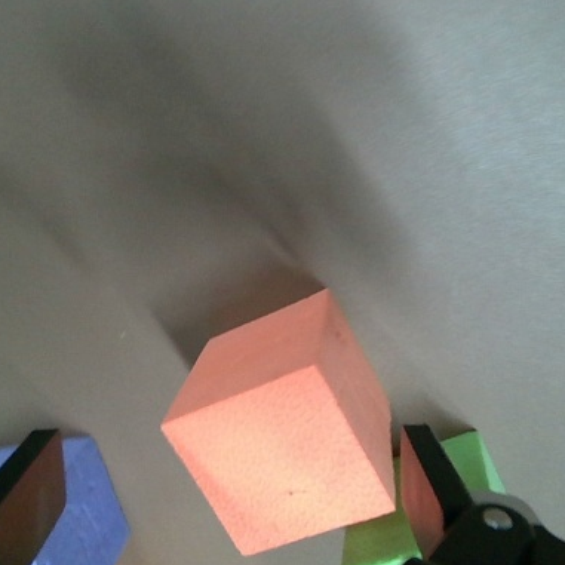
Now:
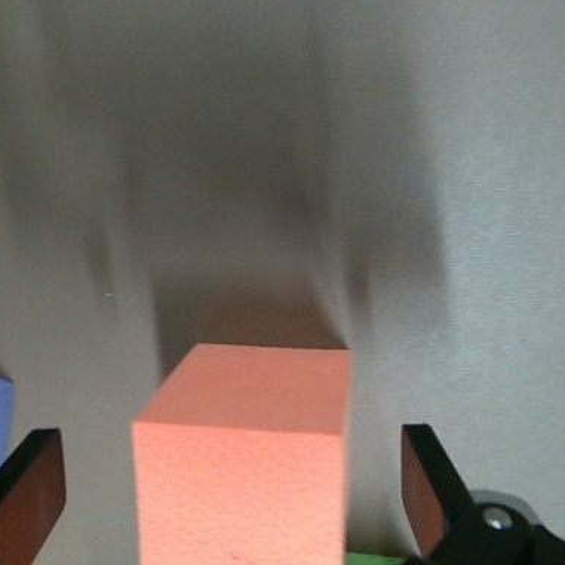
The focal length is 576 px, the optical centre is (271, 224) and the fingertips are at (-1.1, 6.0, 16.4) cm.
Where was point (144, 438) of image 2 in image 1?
[176, 433]
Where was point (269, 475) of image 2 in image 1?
[279, 419]
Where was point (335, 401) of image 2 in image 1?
[315, 336]
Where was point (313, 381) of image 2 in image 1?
[297, 329]
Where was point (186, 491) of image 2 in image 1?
[226, 459]
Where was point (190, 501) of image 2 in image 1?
[234, 466]
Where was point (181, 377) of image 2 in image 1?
[196, 372]
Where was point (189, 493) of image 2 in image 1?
[229, 459]
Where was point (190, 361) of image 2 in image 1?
[203, 356]
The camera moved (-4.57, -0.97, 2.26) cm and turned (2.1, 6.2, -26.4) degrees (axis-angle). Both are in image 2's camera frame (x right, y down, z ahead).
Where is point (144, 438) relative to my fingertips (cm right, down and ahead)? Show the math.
In image 1: (176, 433)
Lens distortion: small
Without the rotation = (176, 433) rotated by (-2.1, -6.2, 26.4) degrees = (18, 382)
Shift in x = 18 − 144 = -126 px
Pixels from centre = 18 − 271 = -253 px
Depth = (focal length × move right − pixels from centre × move ahead) / shift = (576 × (-4.57) − (-253) × 2.26) / (-126) = (-2632.32 − (-571.78)) / (-126) = -2060.54 / (-126) = 16.4 cm
Right of the camera = (x − centre x) × depth / focal length = (144 − 271) × 16.4 / 576 = -3.6 cm
Down from the camera = (y − centre y) × depth / focal length = (438 − 224) × 16.4 / 576 = 6.1 cm
From the fingertips = (right, down, depth) − fingertips = (-3.6, 6.1, 16.4) − (-1.1, 6.0, 16.4) = (-2.5, 0.1, 0.0) cm
If I closed now, would that point be between the fingertips? maybe
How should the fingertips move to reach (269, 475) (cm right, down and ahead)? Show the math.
In image 1: (279, 419)
Lens distortion: small
Without the rotation = (279, 419) rotated by (-2.1, -6.2, 26.4) degrees = (123, 413)
Shift in x = 123 − 269 = -146 px
Pixels from centre = 123 − 271 = -148 px
Depth = (focal length × move right − pixels from centre × move ahead) / shift = (576 × (-4.57) − (-148) × 2.26) / (-146) = (-2632.32 − (-334.48)) / (-146) = -2297.84 / (-146) = 15.7 cm
Right of the camera = (x − centre x) × depth / focal length = (269 − 271) × 15.7 / 576 = -0.1 cm
Down from the camera = (y − centre y) × depth / focal length = (475 − 224) × 15.7 / 576 = 6.8 cm
From the fingertips = (right, down, depth) − fingertips = (-0.1, 6.8, 15.7) − (-1.1, 6.0, 16.4) = (1.0, 0.8, -0.7) cm
If I closed now, would that point be between the fingertips? yes
